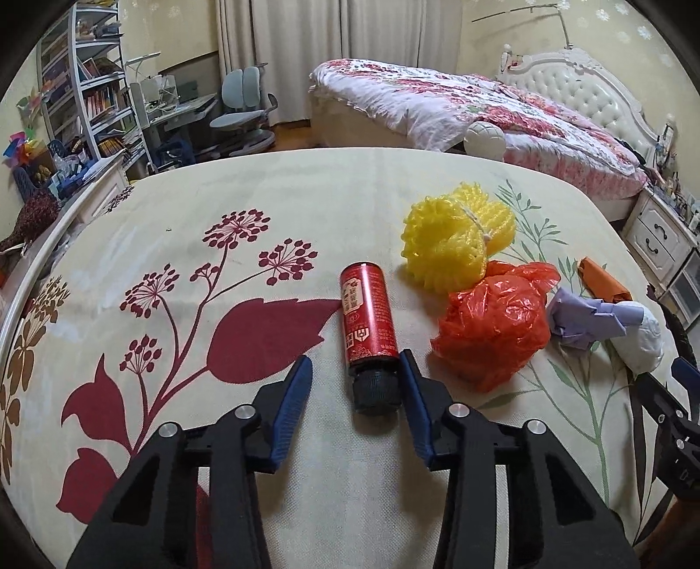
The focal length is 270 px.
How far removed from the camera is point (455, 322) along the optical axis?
10.7 cm

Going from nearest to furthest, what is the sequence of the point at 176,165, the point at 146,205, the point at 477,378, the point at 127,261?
the point at 477,378 → the point at 127,261 → the point at 146,205 → the point at 176,165

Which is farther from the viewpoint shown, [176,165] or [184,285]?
[176,165]

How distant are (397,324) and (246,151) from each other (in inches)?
86.92

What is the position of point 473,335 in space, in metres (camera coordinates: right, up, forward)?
(0.048, -0.016, 0.098)

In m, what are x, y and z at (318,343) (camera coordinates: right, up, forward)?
(-0.017, -0.025, 0.134)

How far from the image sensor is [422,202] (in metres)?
0.14

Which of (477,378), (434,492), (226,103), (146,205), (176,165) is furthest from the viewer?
(226,103)

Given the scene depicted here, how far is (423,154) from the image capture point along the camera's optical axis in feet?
0.95

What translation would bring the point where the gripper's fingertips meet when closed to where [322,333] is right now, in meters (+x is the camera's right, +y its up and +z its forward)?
(-0.015, 0.015, 0.007)

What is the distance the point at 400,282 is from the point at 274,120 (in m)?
2.84

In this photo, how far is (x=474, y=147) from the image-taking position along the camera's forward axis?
446 mm

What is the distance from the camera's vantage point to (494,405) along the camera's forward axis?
109 millimetres

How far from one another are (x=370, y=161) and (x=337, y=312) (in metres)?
0.20

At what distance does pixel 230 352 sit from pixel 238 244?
91 mm

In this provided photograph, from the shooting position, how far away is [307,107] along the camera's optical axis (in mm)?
2197

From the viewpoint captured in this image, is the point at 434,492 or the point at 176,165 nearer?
the point at 434,492

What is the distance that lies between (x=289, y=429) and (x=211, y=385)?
63 mm

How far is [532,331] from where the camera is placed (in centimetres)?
8.6

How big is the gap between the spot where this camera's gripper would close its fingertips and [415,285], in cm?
6.2

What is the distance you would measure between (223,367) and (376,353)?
0.08m

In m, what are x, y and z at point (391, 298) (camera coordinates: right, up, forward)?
(0.023, -0.002, 0.151)

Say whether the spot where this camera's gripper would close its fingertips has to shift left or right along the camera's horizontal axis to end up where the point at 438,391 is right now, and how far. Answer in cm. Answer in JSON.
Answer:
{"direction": "right", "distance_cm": 3.0}

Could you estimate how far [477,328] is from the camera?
0.10 m

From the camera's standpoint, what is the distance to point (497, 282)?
10.3 centimetres

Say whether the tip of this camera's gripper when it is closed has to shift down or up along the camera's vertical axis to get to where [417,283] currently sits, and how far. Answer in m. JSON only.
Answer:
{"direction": "up", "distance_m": 0.041}

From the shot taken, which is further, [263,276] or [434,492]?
[263,276]
